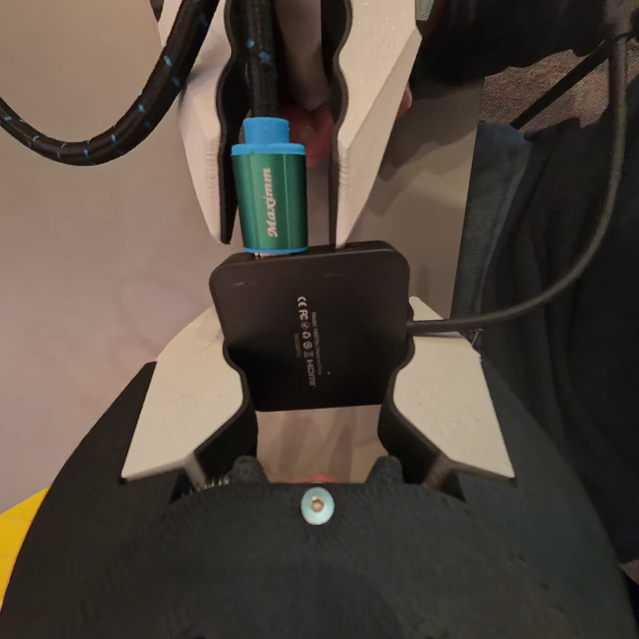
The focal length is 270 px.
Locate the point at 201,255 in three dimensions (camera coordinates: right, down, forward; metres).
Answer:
(-0.099, -0.054, 0.224)

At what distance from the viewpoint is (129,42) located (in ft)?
0.690

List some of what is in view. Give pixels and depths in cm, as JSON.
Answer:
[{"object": "switch", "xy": [311, 328], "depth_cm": 8.9}]

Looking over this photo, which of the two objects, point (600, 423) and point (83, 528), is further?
point (600, 423)

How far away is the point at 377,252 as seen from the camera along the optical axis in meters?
0.077

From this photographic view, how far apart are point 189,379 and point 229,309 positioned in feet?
0.079

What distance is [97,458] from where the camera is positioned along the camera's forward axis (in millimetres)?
60

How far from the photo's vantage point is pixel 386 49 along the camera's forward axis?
2.93 inches

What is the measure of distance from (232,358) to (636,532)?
36.8 cm

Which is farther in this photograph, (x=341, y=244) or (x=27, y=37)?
(x=27, y=37)

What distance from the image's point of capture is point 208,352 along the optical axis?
0.090 m

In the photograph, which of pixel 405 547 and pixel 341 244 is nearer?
pixel 405 547

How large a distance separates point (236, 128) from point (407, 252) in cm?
17.8

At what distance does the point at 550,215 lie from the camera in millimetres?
210

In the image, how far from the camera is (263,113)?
0.071m

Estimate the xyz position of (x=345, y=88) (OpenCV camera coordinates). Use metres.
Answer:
(0.007, -0.064, 0.074)

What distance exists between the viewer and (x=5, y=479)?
0.229 metres

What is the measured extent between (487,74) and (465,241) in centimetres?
13.1
